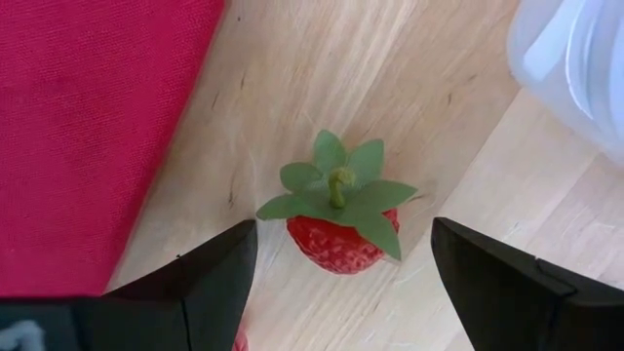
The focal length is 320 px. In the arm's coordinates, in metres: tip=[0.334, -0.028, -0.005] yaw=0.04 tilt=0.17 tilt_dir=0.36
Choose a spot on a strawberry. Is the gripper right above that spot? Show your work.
Strawberry: at (337, 229)
Going straight down, the gripper lands at: (343, 230)
Error right in the image ≈ -0.008 m
Error up in the image ≈ 0.013 m
Image right, in the arm's axes = (cos(yaw), sin(yaw)) = (cos(0.04), sin(0.04)) = (0.999, 0.040)
Image up, in the arm's axes = (-sin(yaw), cos(yaw)) = (-0.040, 0.999)
Move = error right * image right + error up * image up = -0.008 * (0.999, 0.040) + 0.013 * (-0.040, 0.999) = (-0.009, 0.013) m
Goal = tip + move = (0.334, -0.028) + (-0.009, 0.013) = (0.325, -0.015) m
Length of the move = sqrt((-0.009)^2 + 0.013^2) = 0.016 m
Lined up (within 0.02 m)? 0.016 < 0.02, so yes
